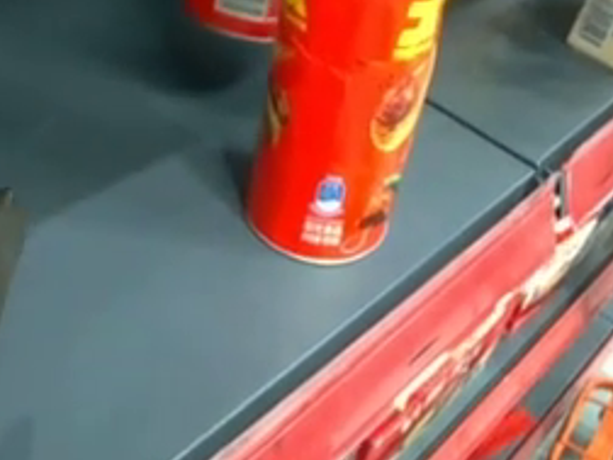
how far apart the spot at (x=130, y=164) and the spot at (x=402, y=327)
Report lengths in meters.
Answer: 0.145m
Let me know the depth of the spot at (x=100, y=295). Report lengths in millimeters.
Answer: 308mm
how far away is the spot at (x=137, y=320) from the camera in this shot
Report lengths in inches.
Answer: 11.9in
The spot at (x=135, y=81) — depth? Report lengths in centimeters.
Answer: 41.8cm
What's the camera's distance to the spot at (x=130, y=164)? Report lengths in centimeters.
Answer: 36.9cm
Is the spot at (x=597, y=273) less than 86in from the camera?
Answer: yes
